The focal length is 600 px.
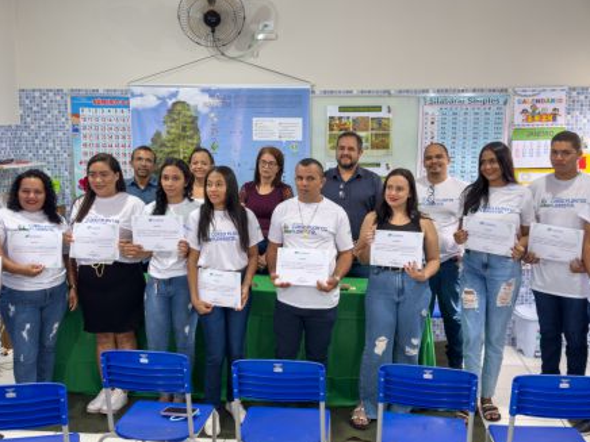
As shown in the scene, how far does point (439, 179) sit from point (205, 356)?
6.35 feet

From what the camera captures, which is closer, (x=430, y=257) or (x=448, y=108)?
(x=430, y=257)

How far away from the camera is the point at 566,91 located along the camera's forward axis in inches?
204

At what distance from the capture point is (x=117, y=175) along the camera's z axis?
11.9 feet

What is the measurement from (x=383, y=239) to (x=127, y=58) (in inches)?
129

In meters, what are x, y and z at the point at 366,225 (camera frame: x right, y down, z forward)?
(0.41, 0.02, 3.52)

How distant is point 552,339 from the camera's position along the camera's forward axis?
3.83 m

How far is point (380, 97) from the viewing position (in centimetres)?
534

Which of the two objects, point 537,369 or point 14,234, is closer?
point 14,234

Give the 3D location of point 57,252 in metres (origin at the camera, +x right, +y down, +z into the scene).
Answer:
(-1.36, 0.18, 3.43)

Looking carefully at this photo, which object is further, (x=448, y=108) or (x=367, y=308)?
(x=448, y=108)

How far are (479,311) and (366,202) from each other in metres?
1.00

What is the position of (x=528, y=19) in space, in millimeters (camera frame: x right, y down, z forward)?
(2017, -1743, 5162)

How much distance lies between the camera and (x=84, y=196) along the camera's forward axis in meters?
3.64

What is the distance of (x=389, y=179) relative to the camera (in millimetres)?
3400

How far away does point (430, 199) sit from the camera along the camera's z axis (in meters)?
4.01

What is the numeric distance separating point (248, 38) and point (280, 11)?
37 cm

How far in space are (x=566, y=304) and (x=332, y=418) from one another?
5.32 ft

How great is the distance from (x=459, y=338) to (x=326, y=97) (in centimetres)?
238

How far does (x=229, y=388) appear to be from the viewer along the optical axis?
389 cm

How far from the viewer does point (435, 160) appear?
12.9 feet
